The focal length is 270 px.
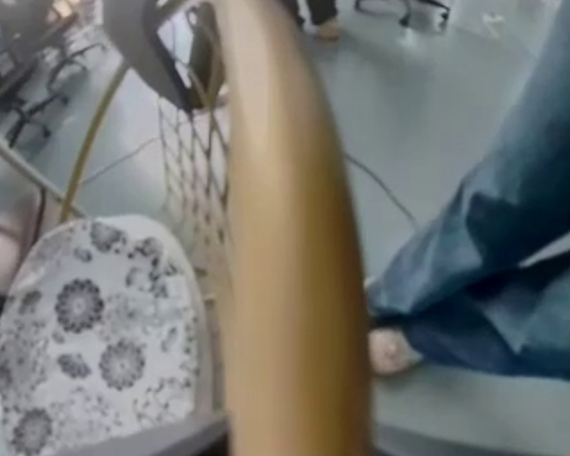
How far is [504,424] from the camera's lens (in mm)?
549

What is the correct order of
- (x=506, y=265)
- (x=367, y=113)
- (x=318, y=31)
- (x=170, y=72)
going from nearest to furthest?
(x=170, y=72)
(x=506, y=265)
(x=367, y=113)
(x=318, y=31)

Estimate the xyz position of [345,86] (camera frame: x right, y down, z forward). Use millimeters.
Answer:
(320, -752, 1378)

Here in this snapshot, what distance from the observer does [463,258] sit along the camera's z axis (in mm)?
375

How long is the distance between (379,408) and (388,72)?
5.311 ft

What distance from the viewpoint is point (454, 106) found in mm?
1244

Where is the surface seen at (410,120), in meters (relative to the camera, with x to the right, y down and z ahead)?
(0.587, -0.520, 1.217)

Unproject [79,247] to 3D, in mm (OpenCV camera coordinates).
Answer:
(-310, 19, 346)

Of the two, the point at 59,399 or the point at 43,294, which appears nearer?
the point at 59,399

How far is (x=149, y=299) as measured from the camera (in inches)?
12.33

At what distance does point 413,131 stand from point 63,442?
1500 millimetres

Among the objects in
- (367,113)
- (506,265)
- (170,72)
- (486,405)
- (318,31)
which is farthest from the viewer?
(318,31)

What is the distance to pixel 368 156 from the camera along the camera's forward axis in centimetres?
113.2

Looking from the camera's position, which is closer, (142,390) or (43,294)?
(142,390)

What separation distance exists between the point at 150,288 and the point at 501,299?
1.608ft

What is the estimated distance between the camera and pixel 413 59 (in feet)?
4.802

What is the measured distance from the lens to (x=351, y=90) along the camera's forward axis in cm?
136.0

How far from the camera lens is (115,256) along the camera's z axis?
1.110 ft

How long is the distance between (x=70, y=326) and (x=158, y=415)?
213 mm

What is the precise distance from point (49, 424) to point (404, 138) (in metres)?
1.443

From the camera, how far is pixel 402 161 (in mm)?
1101

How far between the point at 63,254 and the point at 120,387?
23.0 centimetres

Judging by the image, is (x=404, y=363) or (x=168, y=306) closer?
(x=168, y=306)
